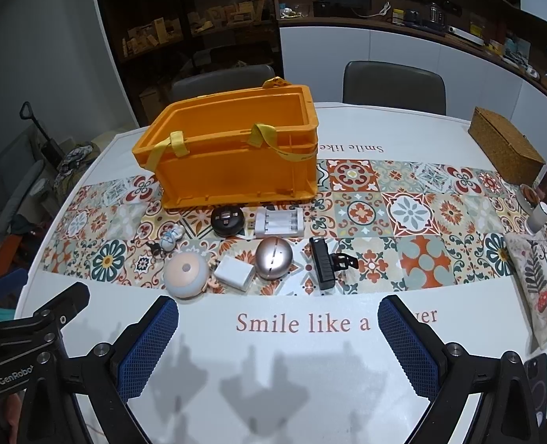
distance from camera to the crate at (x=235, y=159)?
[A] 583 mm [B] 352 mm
B
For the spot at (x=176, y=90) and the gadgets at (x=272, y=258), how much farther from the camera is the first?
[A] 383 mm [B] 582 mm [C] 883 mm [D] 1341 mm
A
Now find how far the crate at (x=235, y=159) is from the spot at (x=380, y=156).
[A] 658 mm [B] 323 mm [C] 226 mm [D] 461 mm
B
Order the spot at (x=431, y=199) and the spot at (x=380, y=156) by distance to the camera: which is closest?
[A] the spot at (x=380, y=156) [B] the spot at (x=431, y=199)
B
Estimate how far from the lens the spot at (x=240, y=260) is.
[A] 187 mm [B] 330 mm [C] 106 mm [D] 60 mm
B
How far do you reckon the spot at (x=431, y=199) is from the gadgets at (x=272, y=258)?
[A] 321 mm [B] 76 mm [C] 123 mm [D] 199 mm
A
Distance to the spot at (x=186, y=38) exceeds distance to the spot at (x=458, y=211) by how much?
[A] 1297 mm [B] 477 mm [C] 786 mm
B
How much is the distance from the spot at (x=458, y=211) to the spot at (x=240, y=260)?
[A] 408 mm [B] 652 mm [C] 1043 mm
A
